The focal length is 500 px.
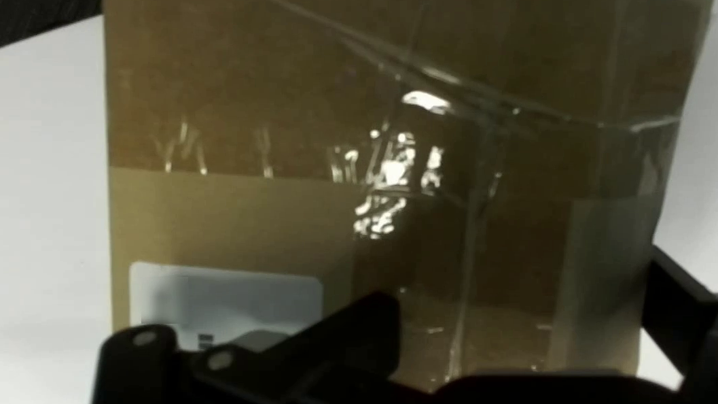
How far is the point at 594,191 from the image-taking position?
0.425 feet

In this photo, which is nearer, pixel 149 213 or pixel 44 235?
pixel 149 213

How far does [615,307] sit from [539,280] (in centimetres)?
2.7

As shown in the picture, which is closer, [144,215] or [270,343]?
[270,343]

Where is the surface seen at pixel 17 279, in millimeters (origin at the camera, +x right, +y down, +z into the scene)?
(-127, 29, 195)

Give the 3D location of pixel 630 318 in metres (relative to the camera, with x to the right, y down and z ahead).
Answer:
(0.081, 0.035, 0.144)

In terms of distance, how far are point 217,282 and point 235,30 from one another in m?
0.07

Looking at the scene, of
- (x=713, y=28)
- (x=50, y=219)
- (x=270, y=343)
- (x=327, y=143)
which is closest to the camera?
(x=270, y=343)

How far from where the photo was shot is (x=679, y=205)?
0.17 meters

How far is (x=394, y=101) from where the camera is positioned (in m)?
0.13

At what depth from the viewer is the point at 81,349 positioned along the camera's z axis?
19.9 centimetres

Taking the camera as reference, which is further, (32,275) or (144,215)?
(32,275)

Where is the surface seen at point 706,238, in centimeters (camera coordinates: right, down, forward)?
(12.7, 1.3, 17.4)

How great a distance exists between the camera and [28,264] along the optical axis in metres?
0.19

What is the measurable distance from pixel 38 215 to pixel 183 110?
0.305ft

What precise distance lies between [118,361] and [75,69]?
12.2 cm

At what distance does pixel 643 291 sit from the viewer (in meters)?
0.14

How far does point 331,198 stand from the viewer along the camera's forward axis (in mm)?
137

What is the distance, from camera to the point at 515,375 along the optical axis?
95 millimetres

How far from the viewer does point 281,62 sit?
0.13 meters

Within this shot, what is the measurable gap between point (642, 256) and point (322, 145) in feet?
0.32

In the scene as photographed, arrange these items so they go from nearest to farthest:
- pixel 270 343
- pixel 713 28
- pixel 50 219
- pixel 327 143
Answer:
pixel 270 343, pixel 327 143, pixel 713 28, pixel 50 219
